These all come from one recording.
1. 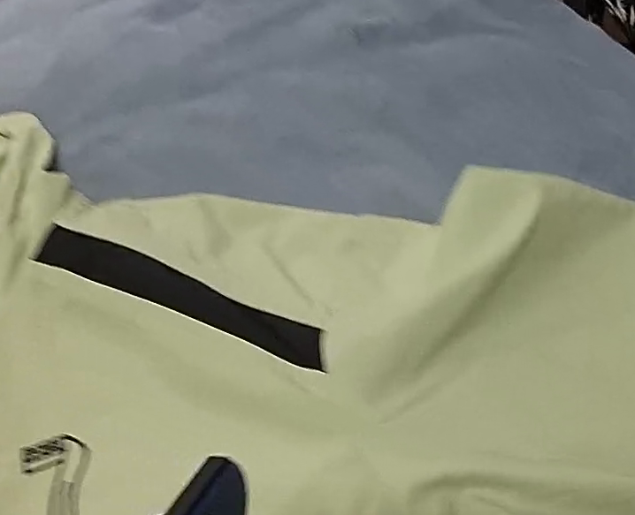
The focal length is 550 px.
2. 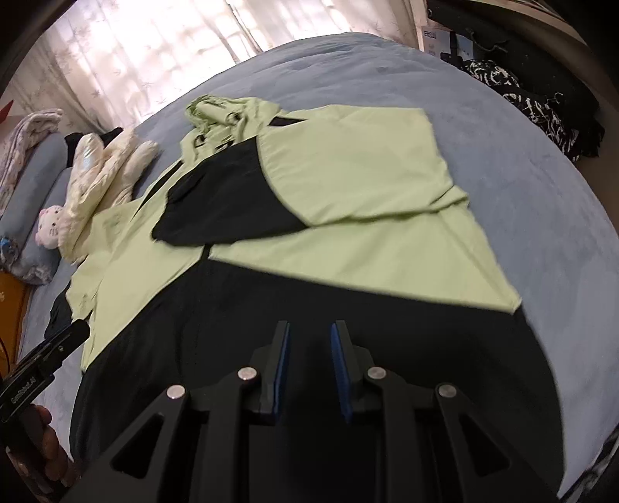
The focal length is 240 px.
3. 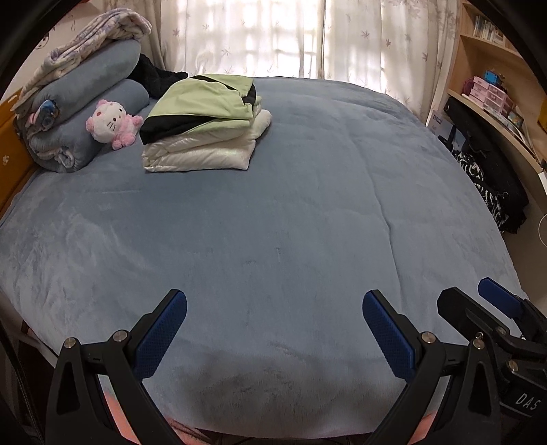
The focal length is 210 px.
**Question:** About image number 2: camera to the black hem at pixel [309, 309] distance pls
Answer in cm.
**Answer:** 18.8 centimeters

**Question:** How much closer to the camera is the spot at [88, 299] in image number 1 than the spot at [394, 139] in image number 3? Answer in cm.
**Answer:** 36.2 centimeters

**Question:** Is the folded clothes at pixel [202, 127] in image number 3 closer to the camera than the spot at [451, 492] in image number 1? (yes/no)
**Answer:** no

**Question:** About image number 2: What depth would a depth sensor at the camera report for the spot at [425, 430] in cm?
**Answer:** 5.5 centimeters

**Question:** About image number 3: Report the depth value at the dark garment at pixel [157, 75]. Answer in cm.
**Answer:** 94.3 centimeters

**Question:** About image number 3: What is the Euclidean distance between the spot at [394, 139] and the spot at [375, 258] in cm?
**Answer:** 57.0 centimeters

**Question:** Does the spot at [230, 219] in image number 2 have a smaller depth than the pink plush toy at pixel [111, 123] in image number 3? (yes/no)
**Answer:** yes

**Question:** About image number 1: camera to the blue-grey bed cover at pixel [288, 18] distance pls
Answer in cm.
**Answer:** 50.0 centimeters

